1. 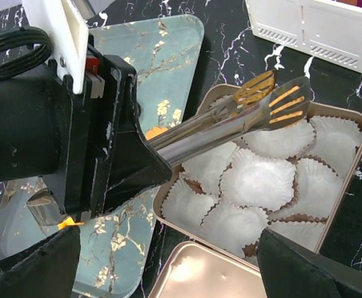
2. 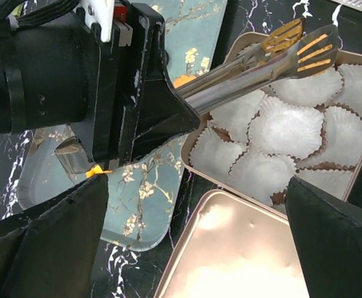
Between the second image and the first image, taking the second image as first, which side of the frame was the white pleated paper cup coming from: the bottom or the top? The top
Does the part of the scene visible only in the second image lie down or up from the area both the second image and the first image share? Down
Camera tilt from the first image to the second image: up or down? Down
